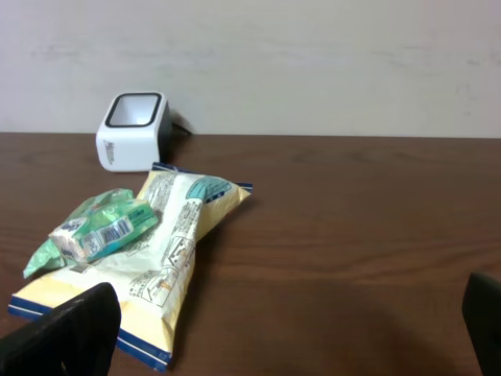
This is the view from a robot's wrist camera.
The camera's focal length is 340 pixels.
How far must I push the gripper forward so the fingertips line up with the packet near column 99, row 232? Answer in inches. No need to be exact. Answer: 7 in.
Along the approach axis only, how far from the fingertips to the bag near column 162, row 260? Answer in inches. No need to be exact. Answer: 6 in.
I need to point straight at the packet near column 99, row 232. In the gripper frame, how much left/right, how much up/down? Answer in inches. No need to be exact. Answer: Left 6 in / down 3 in.
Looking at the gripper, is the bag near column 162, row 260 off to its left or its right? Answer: Left.
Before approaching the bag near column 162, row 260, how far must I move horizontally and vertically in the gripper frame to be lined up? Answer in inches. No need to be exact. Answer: Left 4 in / down 4 in.
